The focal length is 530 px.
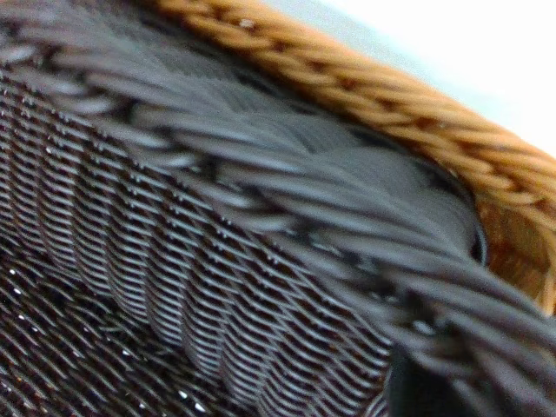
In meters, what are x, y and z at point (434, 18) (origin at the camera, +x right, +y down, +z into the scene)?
(0.069, -0.083, 0.228)

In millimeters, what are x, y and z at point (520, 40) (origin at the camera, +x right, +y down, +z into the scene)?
(100, -70, 216)

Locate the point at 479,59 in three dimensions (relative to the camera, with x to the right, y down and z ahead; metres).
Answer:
(0.086, -0.065, 0.224)

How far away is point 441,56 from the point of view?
229 mm

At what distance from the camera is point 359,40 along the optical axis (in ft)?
0.796

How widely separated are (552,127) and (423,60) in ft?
0.196

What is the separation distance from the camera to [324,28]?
248 millimetres

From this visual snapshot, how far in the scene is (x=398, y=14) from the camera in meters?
0.234

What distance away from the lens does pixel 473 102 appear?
0.227 meters

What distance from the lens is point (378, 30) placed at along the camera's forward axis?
239 millimetres

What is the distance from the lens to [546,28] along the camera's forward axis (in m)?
0.211

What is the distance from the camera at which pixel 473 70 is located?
0.225 metres

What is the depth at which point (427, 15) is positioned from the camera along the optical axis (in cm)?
22.9
